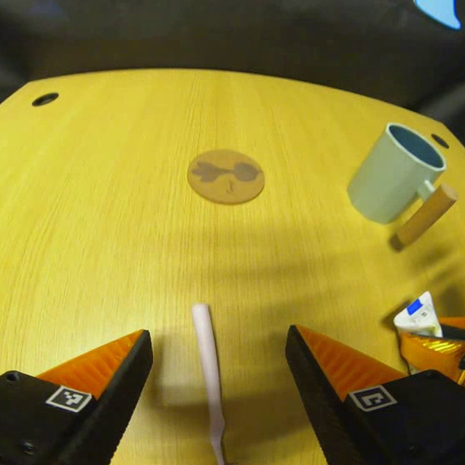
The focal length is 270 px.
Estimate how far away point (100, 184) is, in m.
0.267
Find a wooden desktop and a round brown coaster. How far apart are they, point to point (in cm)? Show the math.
Wooden desktop: pixel (63, 227), depth ≈ 22.7 cm
Round brown coaster: pixel (225, 175), depth ≈ 28.1 cm
Offset across the image ≈ 17.0 cm
Depth offset = 28.1 − 22.7 = 5.4 cm
Distance = √(offset across the image² + depth offset²) = √(17.0² + 5.4²) = 17.8 cm
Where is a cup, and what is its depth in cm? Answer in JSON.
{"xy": [393, 173], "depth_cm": 20.6}
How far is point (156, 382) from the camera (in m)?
0.153
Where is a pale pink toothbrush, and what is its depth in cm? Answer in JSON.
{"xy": [212, 387], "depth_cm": 14.9}
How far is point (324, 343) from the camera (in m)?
0.125
